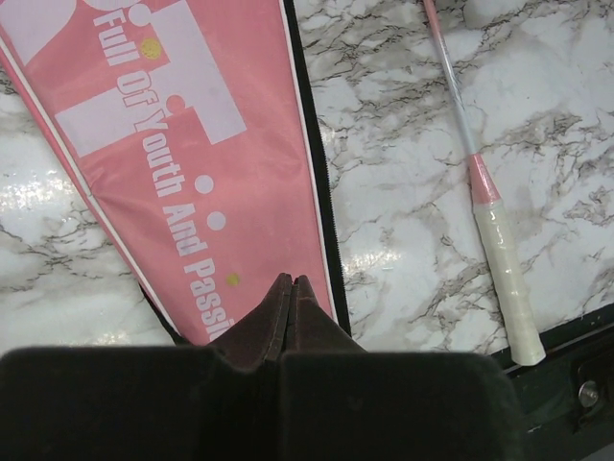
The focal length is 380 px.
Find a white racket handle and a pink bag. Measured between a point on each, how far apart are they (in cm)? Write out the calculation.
White racket handle: at (491, 216), depth ~ 32.9 cm
Pink bag: at (167, 105), depth ~ 23.4 cm
Difference across the image ~ 25.8 cm
Depth difference = 32.9 - 23.4 = 9.5 cm
Total distance = sqrt(difference across the image**2 + depth difference**2) = sqrt(25.8**2 + 9.5**2) = 27.5 cm
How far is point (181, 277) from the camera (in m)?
0.238
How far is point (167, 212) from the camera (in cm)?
23.4
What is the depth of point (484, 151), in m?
0.345
